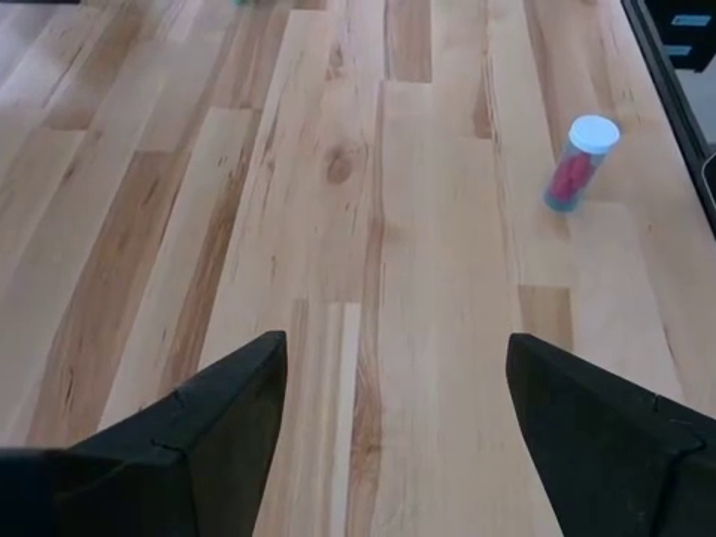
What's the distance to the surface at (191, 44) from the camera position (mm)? 430 millimeters.
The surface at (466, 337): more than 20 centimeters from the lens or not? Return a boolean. True
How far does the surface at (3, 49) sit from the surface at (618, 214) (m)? 0.524 meters.
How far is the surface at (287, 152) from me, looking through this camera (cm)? 35.7 centimeters.
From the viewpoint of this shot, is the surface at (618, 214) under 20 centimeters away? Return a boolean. False
